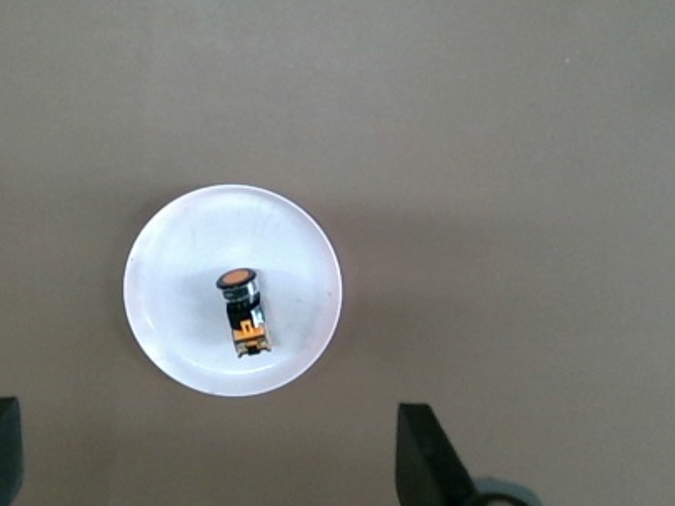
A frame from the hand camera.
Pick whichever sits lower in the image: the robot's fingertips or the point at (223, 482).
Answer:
In the image, the point at (223, 482) appears lower than the robot's fingertips.
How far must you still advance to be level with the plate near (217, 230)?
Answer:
It's 0.394 metres.
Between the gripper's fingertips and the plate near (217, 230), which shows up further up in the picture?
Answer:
In the picture, the plate near (217, 230) appears further up.
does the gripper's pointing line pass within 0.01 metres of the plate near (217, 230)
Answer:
nope
